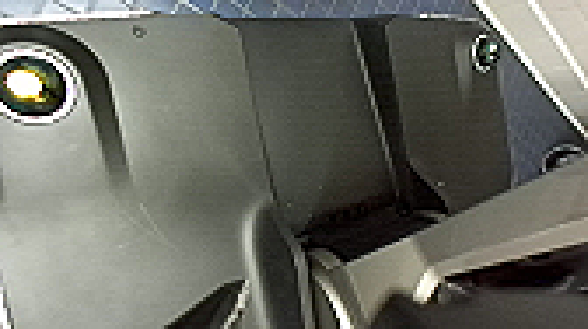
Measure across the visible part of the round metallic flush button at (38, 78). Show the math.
Actual size: about 5.1 cm
Endpoints: (38, 50), (38, 120)
Size in the image = 120 - 50 = 70 px
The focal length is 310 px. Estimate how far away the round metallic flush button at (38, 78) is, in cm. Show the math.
Depth = focal length * actual size / size in the image = 310 * 5.1 / 70 = 22.6 cm
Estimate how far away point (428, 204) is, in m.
0.391
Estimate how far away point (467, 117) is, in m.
0.456
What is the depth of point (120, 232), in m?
0.263
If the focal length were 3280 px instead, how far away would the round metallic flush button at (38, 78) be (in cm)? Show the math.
Depth = focal length * actual size / size in the image = 3280 * 5.1 / 70 = 239.0 cm
